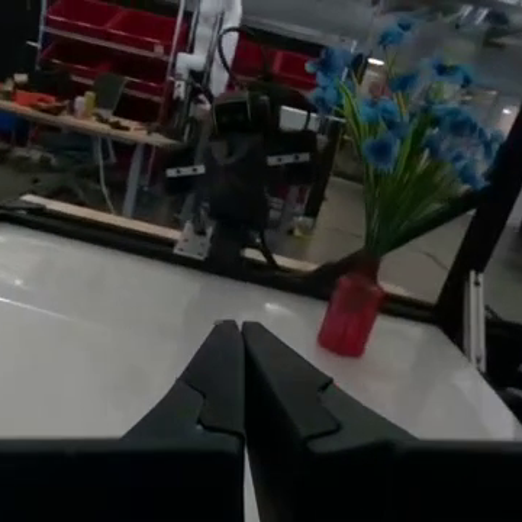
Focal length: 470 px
From the camera, how far is the red vase seen at (355, 302)?
A: 57.0 cm
B: 33.2 cm
Answer: A
What is the maximum extent of the red vase seen at (355, 302)?
A: 11.9 cm
B: 20.3 cm
C: 34.7 cm
D: 7.0 cm
Answer: A
Across, is the red vase seen at (355, 302) bigger than 9 cm?
A: Yes
B: No
Answer: B
What's the length of the vector from the blue blossom seen at (379, 147) to the red vase seen at (355, 302)?
A: 44.2 cm
B: 20.4 cm
Answer: B
